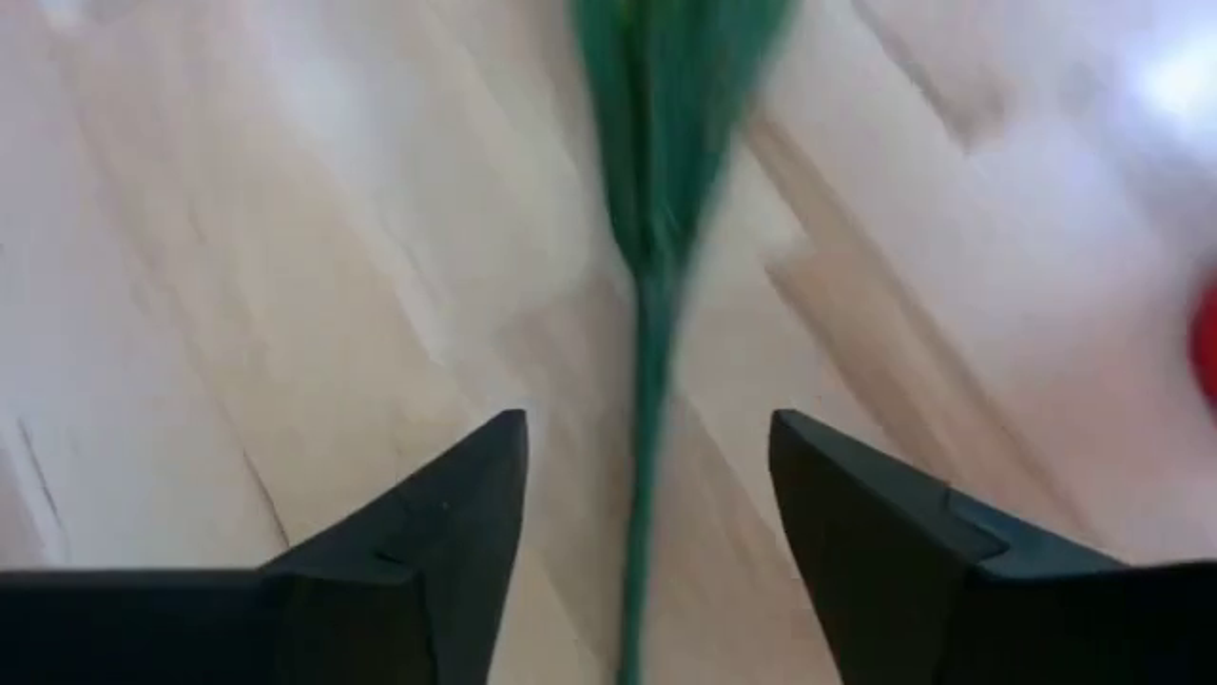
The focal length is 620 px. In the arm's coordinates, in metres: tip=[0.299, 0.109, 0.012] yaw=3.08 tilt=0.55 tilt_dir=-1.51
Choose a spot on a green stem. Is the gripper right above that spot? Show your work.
Green stem: at (647, 383)
Spot straight below the gripper: (663, 443)
Gap right in the picture ≈ -0.003 m
Gap up in the picture ≈ 0.013 m
Picture right, in the arm's axes = (cos(yaw), sin(yaw)) = (cos(3.08), sin(3.08)) = (-0.998, 0.062)
Picture up, in the arm's axes = (-sin(yaw), cos(yaw)) = (-0.062, -0.998)
Move = gap right * picture right + gap up * picture up = -0.003 * (-0.998, 0.062) + 0.013 * (-0.062, -0.998) = (0.002, -0.013) m
Goal = tip + move = (0.299, 0.109) + (0.002, -0.013) = (0.301, 0.096) m
Length of the move = sqrt(0.002^2 + (-0.013)^2) = 0.013 m
Lined up (within 0.02 m)? 0.013 < 0.02, so yes
